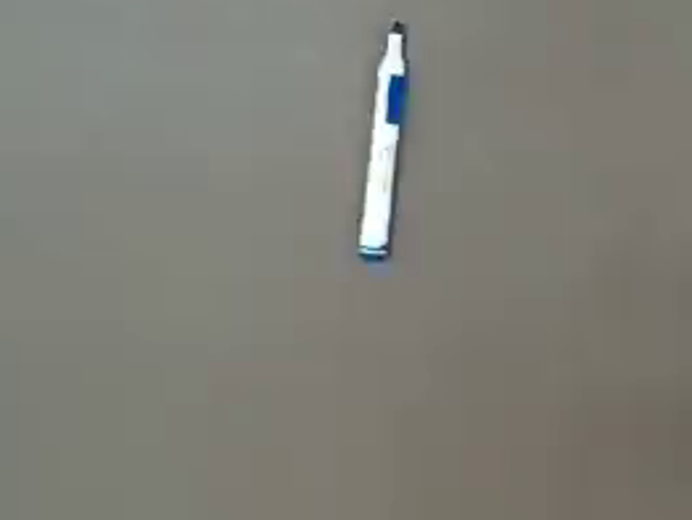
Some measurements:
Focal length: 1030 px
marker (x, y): (381, 146)
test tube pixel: not in this picture
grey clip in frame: no
